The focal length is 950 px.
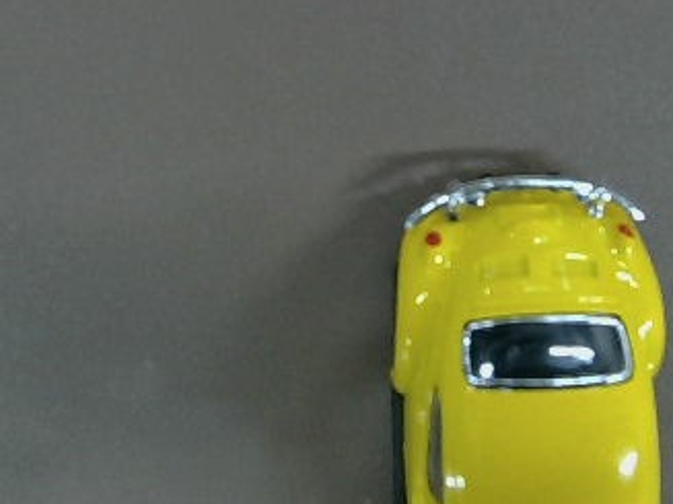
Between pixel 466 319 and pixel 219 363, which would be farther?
pixel 219 363

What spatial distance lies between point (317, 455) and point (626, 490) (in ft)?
0.213

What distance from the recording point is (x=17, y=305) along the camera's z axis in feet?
0.599

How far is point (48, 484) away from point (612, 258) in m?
0.118

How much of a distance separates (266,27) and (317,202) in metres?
0.033

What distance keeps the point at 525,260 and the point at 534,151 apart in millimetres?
27

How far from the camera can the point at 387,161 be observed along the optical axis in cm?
17.3

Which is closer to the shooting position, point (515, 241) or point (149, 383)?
point (515, 241)

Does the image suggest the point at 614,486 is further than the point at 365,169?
No

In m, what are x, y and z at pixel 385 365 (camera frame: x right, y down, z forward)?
(0.010, 0.022, 0.185)

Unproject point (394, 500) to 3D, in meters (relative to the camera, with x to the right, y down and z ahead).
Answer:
(0.012, 0.049, 0.191)

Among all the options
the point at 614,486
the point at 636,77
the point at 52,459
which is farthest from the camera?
the point at 52,459

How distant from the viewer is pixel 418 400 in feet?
0.527

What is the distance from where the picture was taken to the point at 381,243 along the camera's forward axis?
0.178 metres

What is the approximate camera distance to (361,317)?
18.2 centimetres

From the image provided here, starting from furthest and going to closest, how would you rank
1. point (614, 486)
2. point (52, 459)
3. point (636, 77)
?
1. point (52, 459)
2. point (636, 77)
3. point (614, 486)

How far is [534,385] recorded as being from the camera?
14.7cm

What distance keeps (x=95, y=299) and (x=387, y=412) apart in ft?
0.196

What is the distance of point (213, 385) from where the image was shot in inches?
7.36

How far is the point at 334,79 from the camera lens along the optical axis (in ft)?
0.556

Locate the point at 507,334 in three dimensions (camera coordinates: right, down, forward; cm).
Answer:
(2.7, 1.3, 15.0)

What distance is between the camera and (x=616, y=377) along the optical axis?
0.148m

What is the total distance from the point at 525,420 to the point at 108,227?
83 mm
